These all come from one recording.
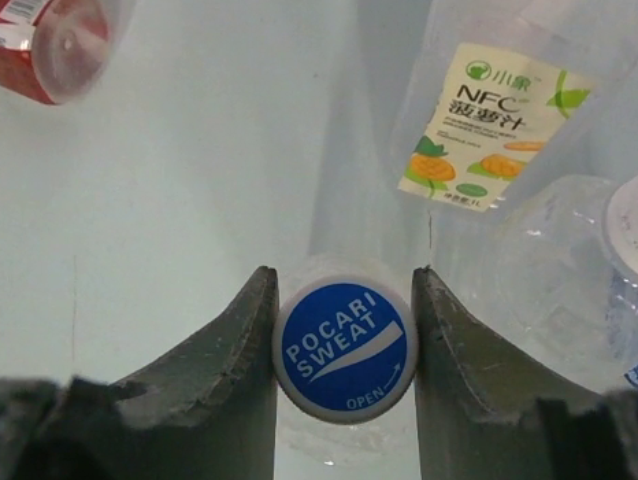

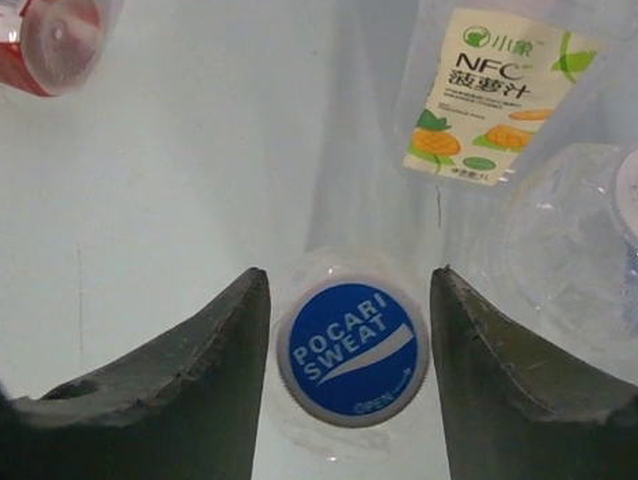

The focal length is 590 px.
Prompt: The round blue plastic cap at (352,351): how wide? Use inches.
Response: 1.1

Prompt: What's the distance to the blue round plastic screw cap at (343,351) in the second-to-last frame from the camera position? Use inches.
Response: 4.3

